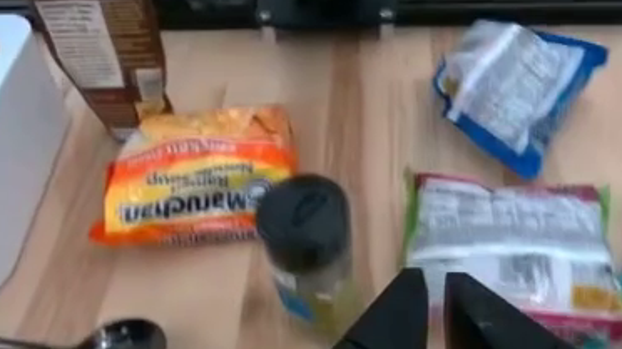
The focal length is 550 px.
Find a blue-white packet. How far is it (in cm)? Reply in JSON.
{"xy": [514, 74], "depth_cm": 39.0}
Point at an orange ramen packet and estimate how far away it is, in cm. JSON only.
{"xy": [198, 164], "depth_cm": 36.7}
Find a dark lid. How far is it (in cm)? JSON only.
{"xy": [303, 212], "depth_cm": 24.8}
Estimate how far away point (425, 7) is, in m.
0.51
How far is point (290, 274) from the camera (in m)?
0.26
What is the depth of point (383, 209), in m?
0.38
